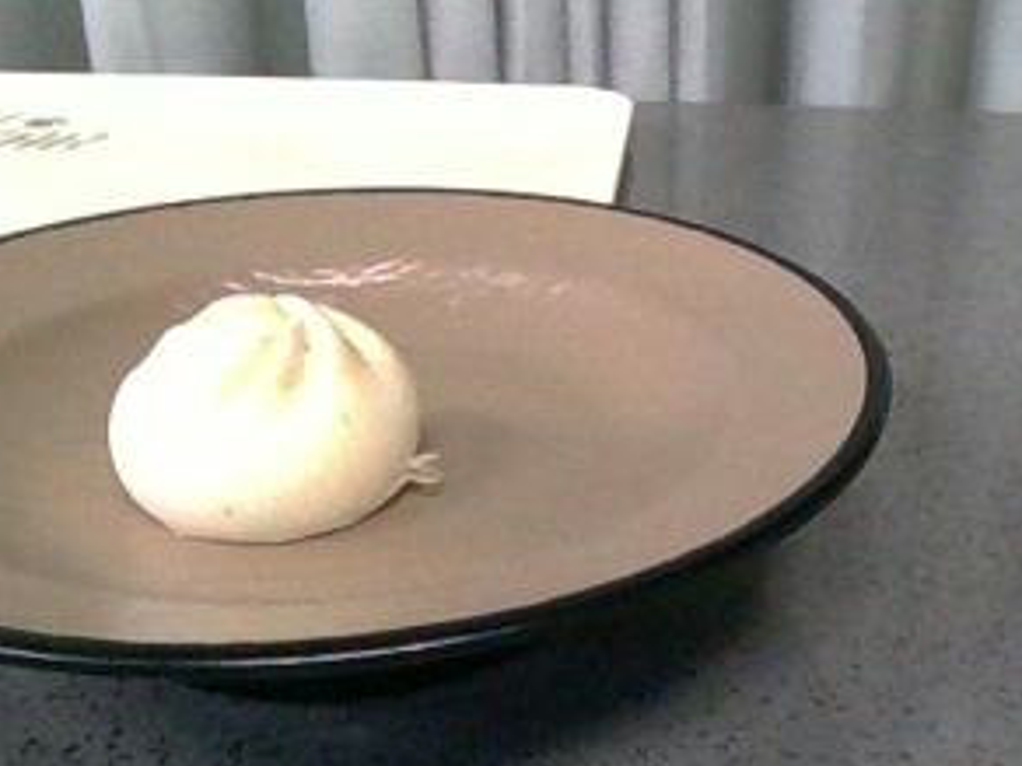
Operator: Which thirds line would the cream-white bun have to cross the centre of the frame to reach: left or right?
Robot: right
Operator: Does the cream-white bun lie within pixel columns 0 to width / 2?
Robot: yes
